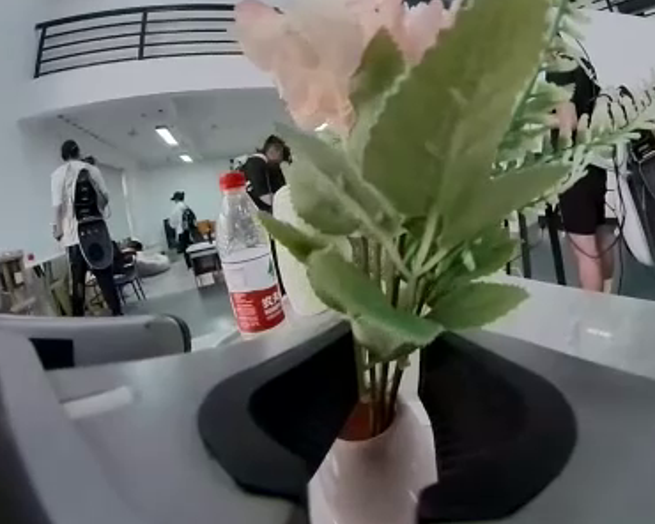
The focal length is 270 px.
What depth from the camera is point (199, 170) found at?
616.2 centimetres

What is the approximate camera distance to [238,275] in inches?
12.48

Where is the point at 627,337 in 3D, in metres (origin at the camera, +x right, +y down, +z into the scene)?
(0.323, 0.111, 0.190)

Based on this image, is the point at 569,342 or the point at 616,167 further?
the point at 616,167

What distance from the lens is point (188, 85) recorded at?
2718mm

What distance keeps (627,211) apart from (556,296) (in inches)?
33.14

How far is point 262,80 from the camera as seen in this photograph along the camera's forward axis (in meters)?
2.93

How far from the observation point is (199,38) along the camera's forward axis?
2703 mm

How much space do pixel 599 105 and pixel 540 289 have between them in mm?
1000

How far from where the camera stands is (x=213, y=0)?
8.535ft

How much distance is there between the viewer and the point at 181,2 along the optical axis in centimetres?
249.5

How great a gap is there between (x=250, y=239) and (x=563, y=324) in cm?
39.8

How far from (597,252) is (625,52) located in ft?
8.41

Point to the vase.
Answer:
(363,498)

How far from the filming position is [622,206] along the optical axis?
61.4cm

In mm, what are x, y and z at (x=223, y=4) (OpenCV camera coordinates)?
(-1662, -3309, 2631)
